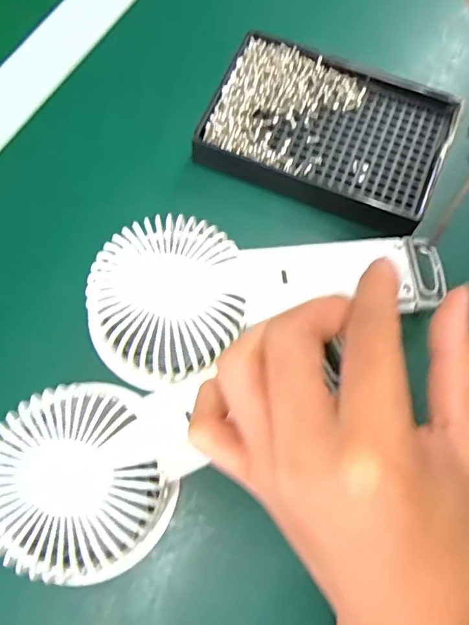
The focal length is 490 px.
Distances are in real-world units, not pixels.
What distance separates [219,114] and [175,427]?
0.597 ft

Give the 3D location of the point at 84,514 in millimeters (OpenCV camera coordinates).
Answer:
(-62, 83, 203)

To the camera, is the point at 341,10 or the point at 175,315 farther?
the point at 341,10

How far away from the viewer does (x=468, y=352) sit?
0.615 feet

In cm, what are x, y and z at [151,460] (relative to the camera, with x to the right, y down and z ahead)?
(-3.7, 6.5, 21.7)

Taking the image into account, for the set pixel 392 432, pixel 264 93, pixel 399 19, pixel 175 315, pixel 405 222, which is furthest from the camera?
pixel 399 19

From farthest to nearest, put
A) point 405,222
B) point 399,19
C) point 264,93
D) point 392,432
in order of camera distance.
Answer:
point 399,19 → point 264,93 → point 405,222 → point 392,432

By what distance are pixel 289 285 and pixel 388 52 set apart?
0.925ft

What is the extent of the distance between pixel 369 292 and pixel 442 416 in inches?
2.06

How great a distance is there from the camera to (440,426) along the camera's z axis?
0.177 meters

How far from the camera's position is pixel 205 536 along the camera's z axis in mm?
239

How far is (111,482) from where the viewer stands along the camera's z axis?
0.680 feet

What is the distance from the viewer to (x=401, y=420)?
15.1 cm

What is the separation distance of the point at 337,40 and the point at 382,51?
40 millimetres

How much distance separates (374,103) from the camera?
30.2 cm

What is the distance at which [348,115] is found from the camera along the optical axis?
11.74 inches

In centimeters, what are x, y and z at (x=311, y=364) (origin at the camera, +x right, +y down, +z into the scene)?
(2.7, 1.8, 17.0)

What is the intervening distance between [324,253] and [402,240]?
42 millimetres

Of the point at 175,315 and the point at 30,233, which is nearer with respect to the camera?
the point at 175,315

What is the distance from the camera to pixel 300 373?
16.7 cm

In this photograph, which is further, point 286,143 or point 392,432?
point 286,143

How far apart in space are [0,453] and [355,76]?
285 millimetres

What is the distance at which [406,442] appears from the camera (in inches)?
5.85
